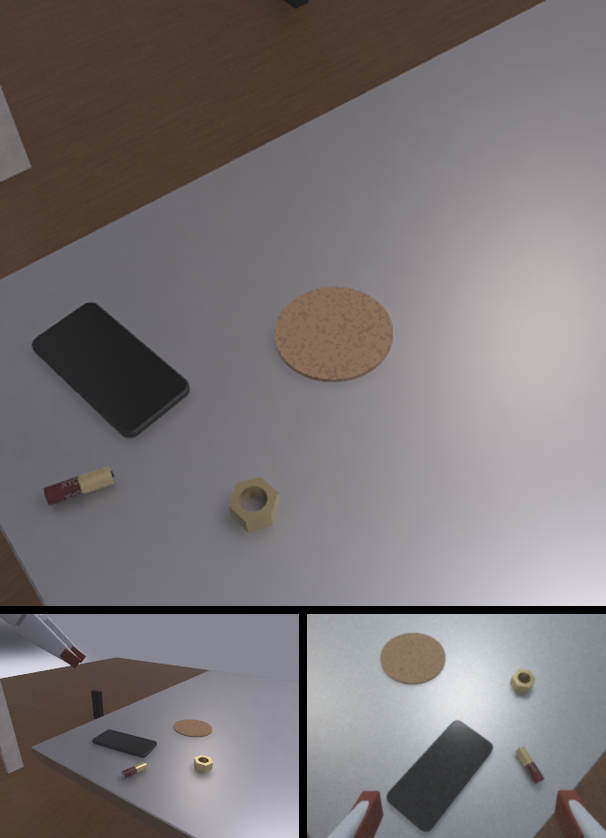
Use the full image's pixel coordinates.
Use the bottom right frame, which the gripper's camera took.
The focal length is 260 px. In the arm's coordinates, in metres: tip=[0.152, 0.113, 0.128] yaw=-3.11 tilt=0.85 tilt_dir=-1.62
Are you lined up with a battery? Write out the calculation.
Battery: pixel (529, 765)
Spot straight below the gripper: (454, 833)
Error right in the image ~ 0.096 m
Error up in the image ~ 0.081 m
Image right, in the arm's axes = (cos(yaw), sin(yaw)) = (cos(-3.11), sin(-3.11)) = (-1.000, -0.032)
Image up, in the arm's axes = (-sin(yaw), cos(yaw)) = (0.032, -1.000)
Move = error right * image right + error up * image up = 0.096 * (-1.000, -0.032) + 0.081 * (0.032, -1.000) = (-0.093, -0.084) m
Target = tip + move = (0.152, 0.113) + (-0.093, -0.084) = (0.059, 0.029) m
Distance to move = sqrt((-0.093)**2 + (-0.084)**2) = 0.125 m
Lined up (within 0.02 m)? 0.125 >= 0.02, so no
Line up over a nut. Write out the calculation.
Nut: pixel (524, 676)
Spot straight below the gripper: (454, 833)
Error right in the image ~ 0.104 m
Error up in the image ~ 0.229 m
Image right, in the arm's axes = (cos(yaw), sin(yaw)) = (cos(-3.11), sin(-3.11)) = (-1.000, -0.032)
Image up, in the arm's axes = (-sin(yaw), cos(yaw)) = (0.032, -1.000)
Move = error right * image right + error up * image up = 0.104 * (-1.000, -0.032) + 0.229 * (0.032, -1.000) = (-0.097, -0.232) m
Target = tip + move = (0.152, 0.113) + (-0.097, -0.232) = (0.055, -0.119) m
Distance to move = sqrt((-0.097)**2 + (-0.232)**2) = 0.251 m
Lined up before moving (within 0.02 m)? 0.251 >= 0.02, so no
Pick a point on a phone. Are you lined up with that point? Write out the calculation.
Phone: pixel (440, 776)
Spot straight below the gripper: (454, 833)
Error right in the image ~ -0.020 m
Error up in the image ~ 0.067 m
Image right, in the arm's axes = (cos(yaw), sin(yaw)) = (cos(-3.11), sin(-3.11)) = (-1.000, -0.032)
Image up, in the arm's axes = (-sin(yaw), cos(yaw)) = (0.032, -1.000)
Move = error right * image right + error up * image up = -0.020 * (-1.000, -0.032) + 0.067 * (0.032, -1.000) = (0.022, -0.066) m
Target = tip + move = (0.152, 0.113) + (0.022, -0.066) = (0.174, 0.047) m
Distance to move = sqrt(0.022**2 + (-0.066)**2) = 0.070 m
Lined up (within 0.02 m)? 0.070 >= 0.02, so no
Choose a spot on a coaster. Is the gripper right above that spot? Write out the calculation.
Coaster: pixel (412, 658)
Spot straight below the gripper: (454, 833)
Error right in the image ~ -0.071 m
Error up in the image ~ 0.255 m
Image right, in the arm's axes = (cos(yaw), sin(yaw)) = (cos(-3.11), sin(-3.11)) = (-1.000, -0.032)
Image up, in the arm's axes = (-sin(yaw), cos(yaw)) = (0.032, -1.000)
Move = error right * image right + error up * image up = -0.071 * (-1.000, -0.032) + 0.255 * (0.032, -1.000) = (0.079, -0.253) m
Target = tip + move = (0.152, 0.113) + (0.079, -0.253) = (0.231, -0.140) m
Distance to move = sqrt(0.079**2 + (-0.253)**2) = 0.265 m
Lined up (within 0.02 m)? 0.265 >= 0.02, so no
